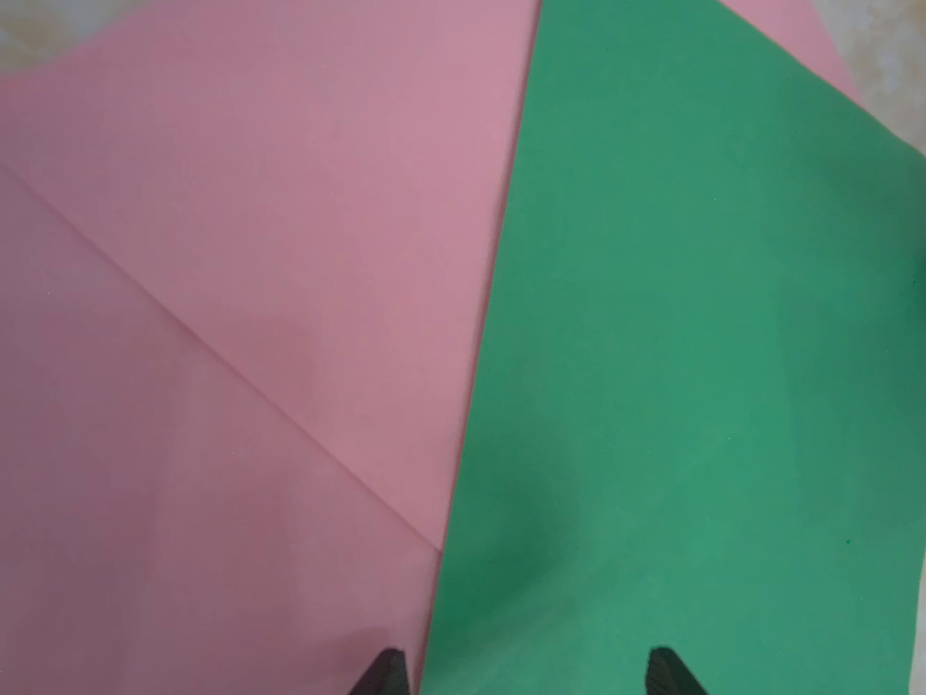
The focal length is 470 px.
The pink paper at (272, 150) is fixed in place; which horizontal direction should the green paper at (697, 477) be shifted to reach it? left
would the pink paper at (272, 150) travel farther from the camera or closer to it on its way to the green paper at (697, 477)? farther
